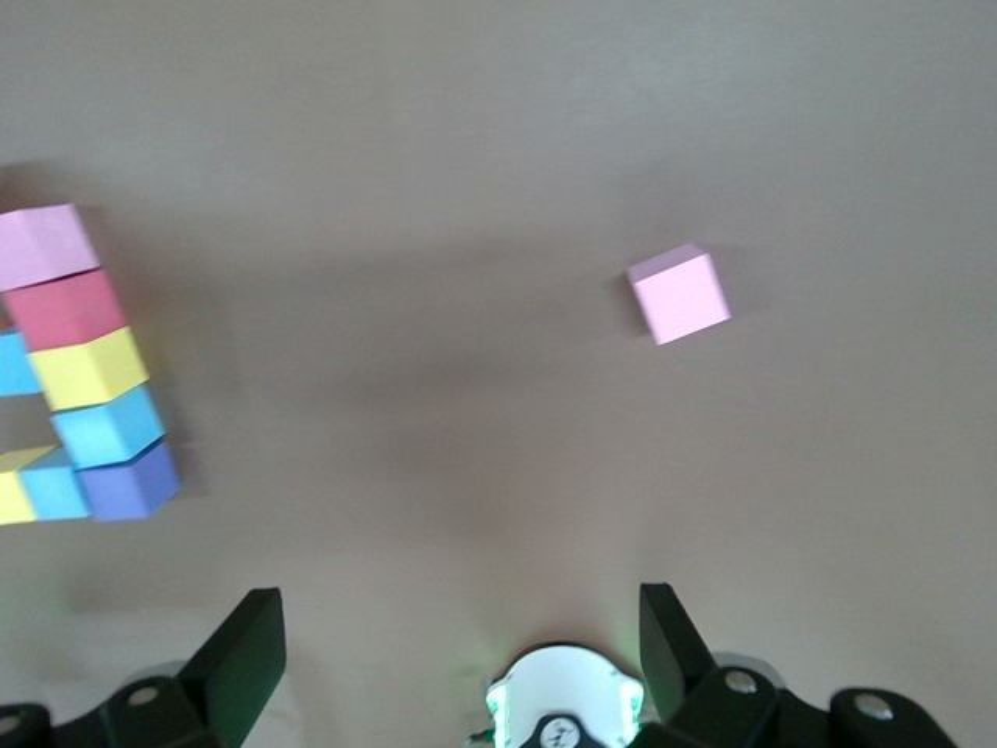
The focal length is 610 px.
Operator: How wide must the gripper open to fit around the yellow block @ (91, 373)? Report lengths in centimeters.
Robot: 5.7 cm
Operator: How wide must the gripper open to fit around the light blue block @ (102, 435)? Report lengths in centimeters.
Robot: 6.0 cm
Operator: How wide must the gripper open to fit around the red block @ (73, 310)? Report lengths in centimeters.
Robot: 5.9 cm
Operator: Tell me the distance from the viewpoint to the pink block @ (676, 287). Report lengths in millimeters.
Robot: 499 mm
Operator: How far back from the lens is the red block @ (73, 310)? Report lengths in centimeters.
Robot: 55.3 cm
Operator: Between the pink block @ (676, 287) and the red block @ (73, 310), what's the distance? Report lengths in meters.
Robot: 0.544 m
